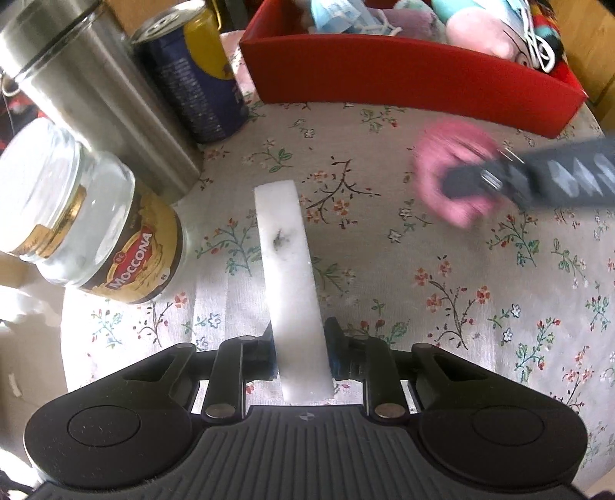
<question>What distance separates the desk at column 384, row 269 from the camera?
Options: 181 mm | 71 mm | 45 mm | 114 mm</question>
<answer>181 mm</answer>
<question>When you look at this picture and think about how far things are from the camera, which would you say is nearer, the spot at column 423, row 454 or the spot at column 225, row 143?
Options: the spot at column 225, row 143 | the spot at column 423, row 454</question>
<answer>the spot at column 423, row 454</answer>
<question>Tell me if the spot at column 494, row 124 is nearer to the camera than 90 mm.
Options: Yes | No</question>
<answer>No</answer>
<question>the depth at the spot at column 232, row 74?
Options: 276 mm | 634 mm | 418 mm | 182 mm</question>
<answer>182 mm</answer>
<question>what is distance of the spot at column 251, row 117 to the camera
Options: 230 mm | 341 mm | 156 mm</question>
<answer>230 mm</answer>
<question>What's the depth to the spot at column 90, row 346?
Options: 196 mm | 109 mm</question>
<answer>196 mm</answer>
